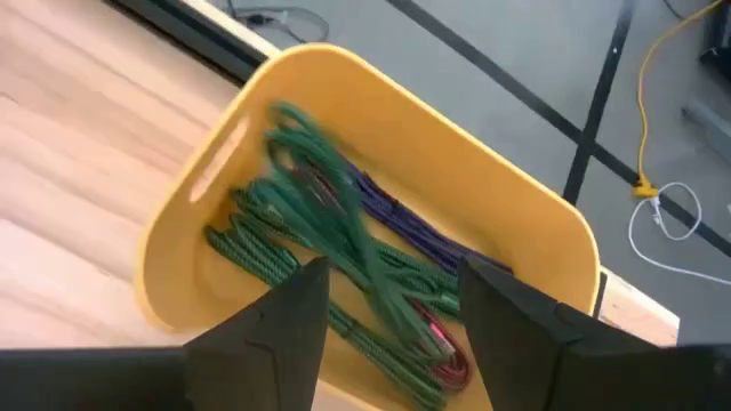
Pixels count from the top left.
Question: What's the distance to the spot at pixel 106,288 from the camera position? Round it.
Answer: 20 cm

Question: Is the spot at pixel 291,133 in front of the spot at pixel 348,19, as seen from the camera?
Answer: Yep

Question: What is the depth value of the spot at pixel 700,303? Round it.
Answer: 158 cm

Question: how about the spot at pixel 375,27, is it farther than 80 cm from the camera
Answer: Yep

Question: Estimate the distance between the camera and the spot at pixel 326,53. Round it.
Answer: 17 cm

Question: What's the distance to the spot at pixel 299,375 from the camera position? Round it.
Answer: 7 cm

